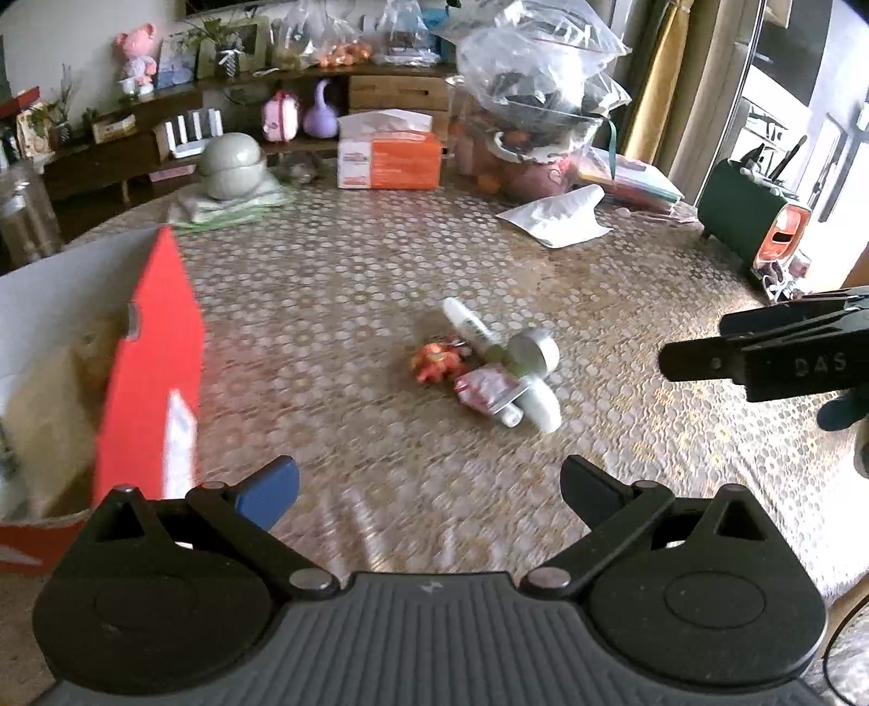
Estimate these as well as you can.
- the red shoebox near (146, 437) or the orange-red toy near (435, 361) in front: red shoebox
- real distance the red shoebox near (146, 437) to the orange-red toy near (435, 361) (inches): 7.8
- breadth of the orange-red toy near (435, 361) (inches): 1.4
